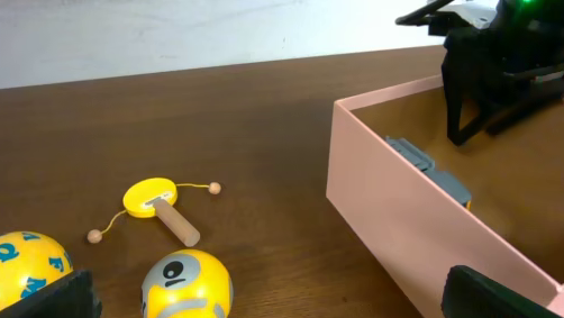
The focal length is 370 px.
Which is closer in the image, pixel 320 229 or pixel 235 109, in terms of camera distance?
pixel 320 229

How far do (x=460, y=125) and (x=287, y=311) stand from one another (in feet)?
0.726

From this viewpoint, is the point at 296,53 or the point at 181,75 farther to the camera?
the point at 296,53

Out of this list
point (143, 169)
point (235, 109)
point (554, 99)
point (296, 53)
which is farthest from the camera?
point (296, 53)

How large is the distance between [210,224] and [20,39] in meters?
0.434

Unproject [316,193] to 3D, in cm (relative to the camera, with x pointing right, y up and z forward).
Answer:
(3.3, -3.4, 35.5)

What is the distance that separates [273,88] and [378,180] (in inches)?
12.09

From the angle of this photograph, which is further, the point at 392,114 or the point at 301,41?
the point at 301,41

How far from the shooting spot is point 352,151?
285 millimetres

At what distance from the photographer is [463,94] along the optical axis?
12.29 inches

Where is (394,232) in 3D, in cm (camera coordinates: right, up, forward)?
(8.0, -5.2, 26.0)

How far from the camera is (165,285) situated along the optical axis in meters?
0.211

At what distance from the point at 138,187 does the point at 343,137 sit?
197 mm

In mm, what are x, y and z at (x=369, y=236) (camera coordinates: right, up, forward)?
(70, -63, 296)

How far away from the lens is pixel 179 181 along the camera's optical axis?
37.2cm

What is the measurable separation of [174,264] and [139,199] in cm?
13.2

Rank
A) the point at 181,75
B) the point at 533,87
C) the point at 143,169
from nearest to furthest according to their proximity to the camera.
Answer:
the point at 533,87 < the point at 143,169 < the point at 181,75

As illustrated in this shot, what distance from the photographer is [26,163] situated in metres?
0.399

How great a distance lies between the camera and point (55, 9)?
0.504m

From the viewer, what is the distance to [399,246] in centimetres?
26.0

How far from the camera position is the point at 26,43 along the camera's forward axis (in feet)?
1.703

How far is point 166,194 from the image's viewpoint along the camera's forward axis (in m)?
0.338

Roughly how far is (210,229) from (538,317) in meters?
0.278
